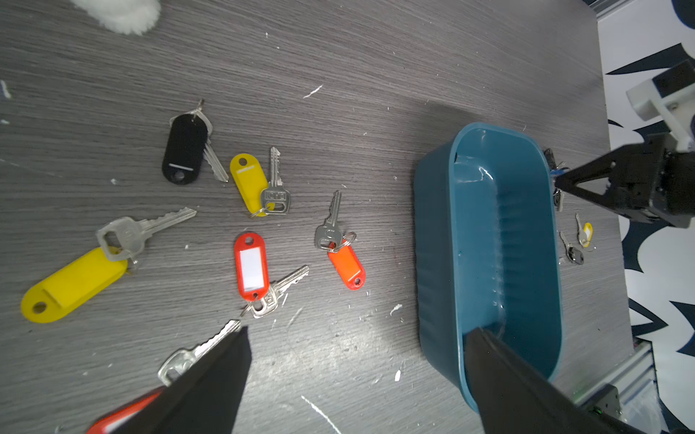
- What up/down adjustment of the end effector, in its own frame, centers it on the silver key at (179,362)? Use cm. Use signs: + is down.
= 7.4
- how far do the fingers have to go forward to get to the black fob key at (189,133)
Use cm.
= 11.7
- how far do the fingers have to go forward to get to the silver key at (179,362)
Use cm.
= 4.1
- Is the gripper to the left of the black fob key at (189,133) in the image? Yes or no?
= No
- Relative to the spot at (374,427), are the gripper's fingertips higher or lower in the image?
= Higher
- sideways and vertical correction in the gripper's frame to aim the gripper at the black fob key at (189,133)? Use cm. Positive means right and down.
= -11.8, -5.5
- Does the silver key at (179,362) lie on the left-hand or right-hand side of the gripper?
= left
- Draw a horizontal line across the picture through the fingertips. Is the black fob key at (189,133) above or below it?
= Above
